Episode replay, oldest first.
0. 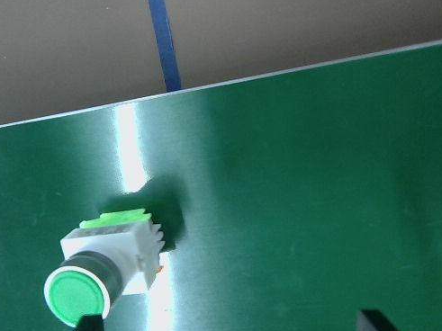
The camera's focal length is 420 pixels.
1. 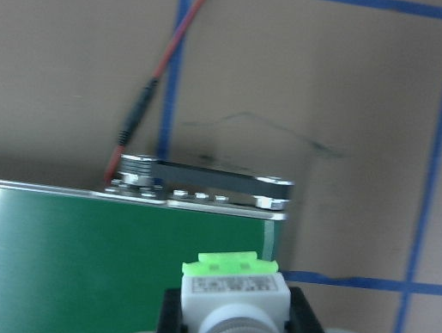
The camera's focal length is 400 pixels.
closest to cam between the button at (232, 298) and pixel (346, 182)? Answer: The button at (232, 298)
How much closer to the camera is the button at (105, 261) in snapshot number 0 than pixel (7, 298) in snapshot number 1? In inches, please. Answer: 3.0 in
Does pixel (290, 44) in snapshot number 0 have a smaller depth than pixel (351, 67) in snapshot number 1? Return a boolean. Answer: True
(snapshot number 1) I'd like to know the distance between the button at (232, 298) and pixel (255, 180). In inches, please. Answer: 5.4 in
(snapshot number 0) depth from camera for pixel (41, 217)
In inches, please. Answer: 8.8 in
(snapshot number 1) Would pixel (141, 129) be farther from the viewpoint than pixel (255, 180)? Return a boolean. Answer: True
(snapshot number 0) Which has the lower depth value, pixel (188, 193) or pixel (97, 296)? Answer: Pixel (97, 296)
